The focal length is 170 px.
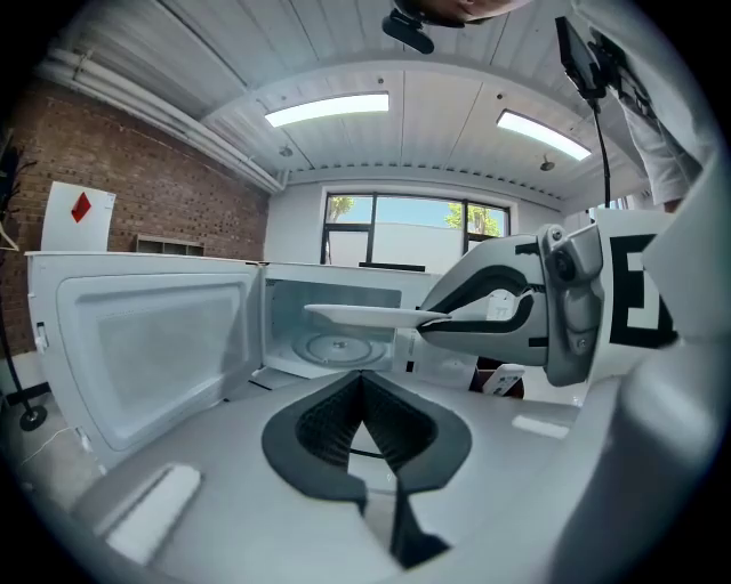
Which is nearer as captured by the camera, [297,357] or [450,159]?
[297,357]

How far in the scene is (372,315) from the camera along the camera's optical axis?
11.7cm

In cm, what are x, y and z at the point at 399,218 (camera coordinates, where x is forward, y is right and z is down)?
(282.4, 62.0, -120.1)

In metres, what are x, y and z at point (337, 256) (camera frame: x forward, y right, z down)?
(3.032, -0.459, -0.570)

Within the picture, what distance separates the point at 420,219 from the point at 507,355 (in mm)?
3088

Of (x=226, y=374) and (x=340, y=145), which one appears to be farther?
(x=340, y=145)

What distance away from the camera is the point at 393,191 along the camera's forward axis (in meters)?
2.721

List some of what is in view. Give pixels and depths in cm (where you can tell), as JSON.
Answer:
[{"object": "glass turntable", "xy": [326, 348]}, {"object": "plate", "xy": [355, 316], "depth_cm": 11.9}]

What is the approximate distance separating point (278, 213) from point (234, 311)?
3251 millimetres

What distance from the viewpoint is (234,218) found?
2156mm

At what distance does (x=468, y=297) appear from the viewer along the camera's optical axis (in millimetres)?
133

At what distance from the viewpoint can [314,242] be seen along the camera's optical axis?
2.865m

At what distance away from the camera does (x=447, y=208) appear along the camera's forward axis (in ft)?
8.873

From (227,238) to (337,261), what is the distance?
1.808 meters

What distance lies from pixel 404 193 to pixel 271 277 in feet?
10.013

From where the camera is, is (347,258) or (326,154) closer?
(326,154)

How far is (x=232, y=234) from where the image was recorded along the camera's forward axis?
7.119ft

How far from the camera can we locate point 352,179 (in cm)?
262.6
